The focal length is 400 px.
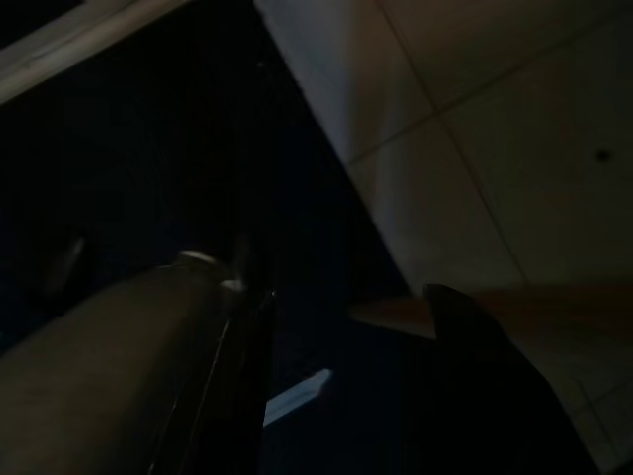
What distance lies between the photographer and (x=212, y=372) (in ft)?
0.238

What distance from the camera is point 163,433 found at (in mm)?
63
